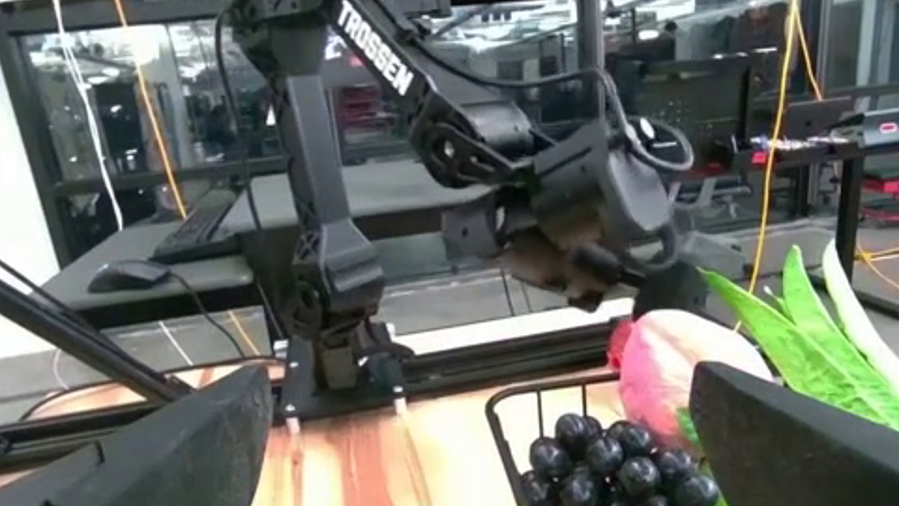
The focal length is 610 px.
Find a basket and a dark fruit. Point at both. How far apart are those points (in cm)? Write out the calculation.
Basket: at (560, 396), depth ~ 58.7 cm
Dark fruit: at (547, 454), depth ~ 36.5 cm
Difference across the image ~ 5.5 cm
Depth difference = 58.7 - 36.5 = 22.2 cm
Total distance = sqrt(difference across the image**2 + depth difference**2) = sqrt(5.5**2 + 22.2**2) = 22.9 cm
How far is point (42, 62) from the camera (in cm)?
316.2
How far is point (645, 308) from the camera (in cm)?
45.7
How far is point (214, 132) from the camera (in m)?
3.34
